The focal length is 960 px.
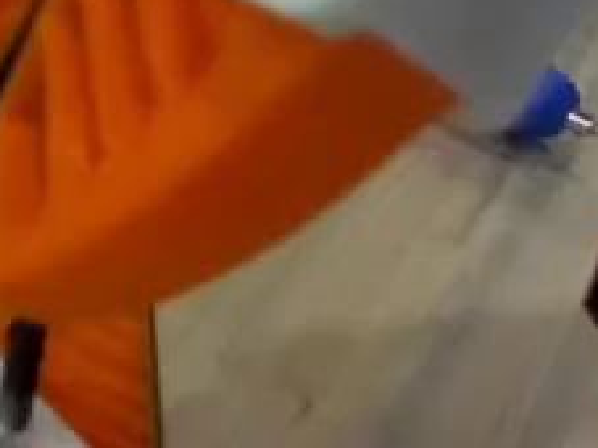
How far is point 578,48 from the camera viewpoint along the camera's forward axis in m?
0.657

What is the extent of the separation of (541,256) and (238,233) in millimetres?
412

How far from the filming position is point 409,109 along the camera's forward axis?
72 millimetres

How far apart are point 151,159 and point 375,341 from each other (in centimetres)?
33.4

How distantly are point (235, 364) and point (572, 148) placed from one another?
0.893ft

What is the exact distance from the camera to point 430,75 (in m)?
0.068

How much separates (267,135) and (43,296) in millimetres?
30

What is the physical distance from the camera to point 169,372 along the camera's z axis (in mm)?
360

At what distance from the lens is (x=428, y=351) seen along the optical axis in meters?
0.404

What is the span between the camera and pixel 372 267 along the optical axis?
17.11 inches

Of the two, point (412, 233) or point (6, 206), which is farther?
point (412, 233)

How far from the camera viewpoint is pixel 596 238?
49.8cm

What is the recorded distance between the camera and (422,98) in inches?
2.80

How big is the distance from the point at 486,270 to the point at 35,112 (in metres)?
0.382

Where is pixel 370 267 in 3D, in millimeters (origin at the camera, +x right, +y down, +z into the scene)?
(30, 19, 434)

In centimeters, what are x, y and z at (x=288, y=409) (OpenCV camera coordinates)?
(-0.5, 6.9, 36.1)

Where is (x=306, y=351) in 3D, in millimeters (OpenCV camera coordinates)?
(2, 51, 386)

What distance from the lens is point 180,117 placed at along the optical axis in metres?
0.072
